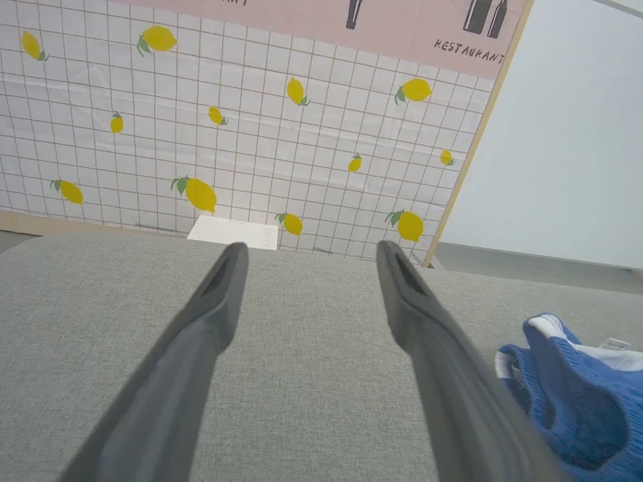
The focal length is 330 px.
(1) Would point (219, 55) be farther from the viewpoint than point (530, 171)?
Solution: No
(2) How far back from point (194, 227) is point (532, 202) along the optical axis?
Solution: Roughly 0.342 metres
(3) How far apart, point to point, are point (530, 171) and point (194, 227)?
Solution: Roughly 1.081 metres
(4) I need to know which is nearer the camera, point (364, 317) or point (581, 71).
Solution: Point (364, 317)
(5) what depth is point (2, 300) at
Solution: Roughly 0.262 metres
